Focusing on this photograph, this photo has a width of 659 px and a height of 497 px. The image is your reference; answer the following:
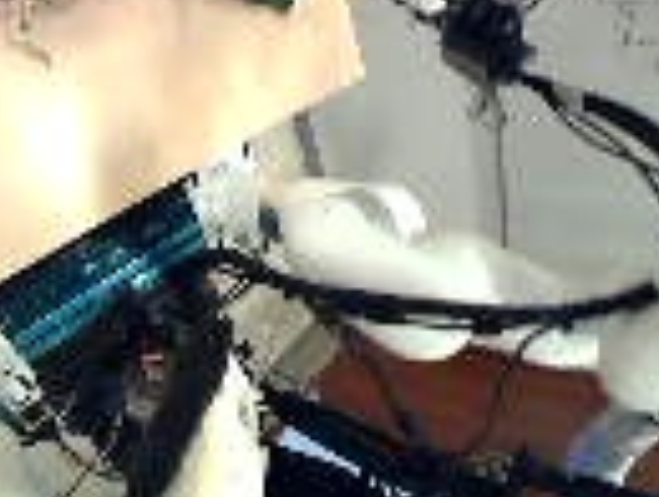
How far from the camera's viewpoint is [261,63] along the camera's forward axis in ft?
1.77

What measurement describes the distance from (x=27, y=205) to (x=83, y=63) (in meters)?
0.17

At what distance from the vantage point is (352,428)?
805mm

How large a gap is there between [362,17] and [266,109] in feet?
2.56

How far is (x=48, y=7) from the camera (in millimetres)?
289

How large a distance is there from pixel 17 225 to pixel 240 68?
0.37m

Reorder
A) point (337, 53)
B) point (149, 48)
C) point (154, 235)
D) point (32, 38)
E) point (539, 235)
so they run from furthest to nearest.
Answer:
point (539, 235)
point (337, 53)
point (154, 235)
point (149, 48)
point (32, 38)

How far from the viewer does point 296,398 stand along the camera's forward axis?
2.796 feet

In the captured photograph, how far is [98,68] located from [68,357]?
40.0 centimetres

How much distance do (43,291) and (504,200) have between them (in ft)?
4.17

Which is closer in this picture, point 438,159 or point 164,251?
point 164,251

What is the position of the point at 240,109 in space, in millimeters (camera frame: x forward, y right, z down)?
(533, -131, -203)

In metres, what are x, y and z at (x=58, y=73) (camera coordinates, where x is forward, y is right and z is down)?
(0.325, -0.297, -0.174)

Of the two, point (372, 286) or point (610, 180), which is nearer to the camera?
point (372, 286)

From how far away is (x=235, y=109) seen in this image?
0.53 metres

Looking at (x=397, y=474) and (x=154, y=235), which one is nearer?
(x=154, y=235)

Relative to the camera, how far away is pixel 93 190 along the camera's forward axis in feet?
1.30

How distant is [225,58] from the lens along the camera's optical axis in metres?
0.49

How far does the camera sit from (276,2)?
1.645ft

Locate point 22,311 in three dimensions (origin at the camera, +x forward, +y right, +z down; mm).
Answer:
(403, -374, 105)

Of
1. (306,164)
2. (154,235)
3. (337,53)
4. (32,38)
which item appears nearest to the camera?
(32,38)

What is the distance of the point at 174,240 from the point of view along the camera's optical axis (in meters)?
0.55
